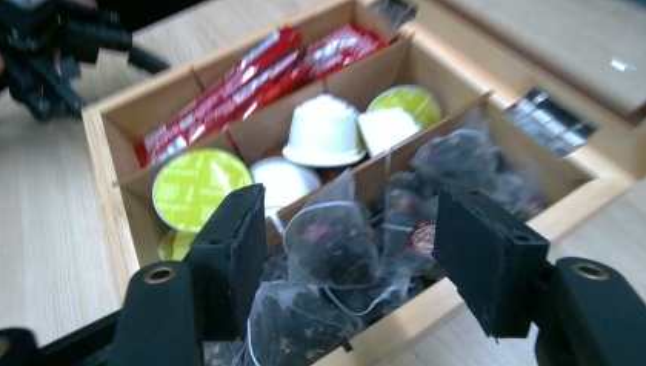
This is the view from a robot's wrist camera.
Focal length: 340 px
> Say the depth of the tea bag seen at [332, 243]. In centimeters, please.
15.3 centimetres.
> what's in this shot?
A wrist or gripper camera view of a divided wooden box holding red stick packets, pods with yellow-green or white tops and mesh tea bags, with black gripper fingers in the foreground.
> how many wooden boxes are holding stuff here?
There's one wooden box.
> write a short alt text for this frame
Black gripper fingers over a compartmented wooden box of drink supplies.
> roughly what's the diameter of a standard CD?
A standard CD is 12 cm across.
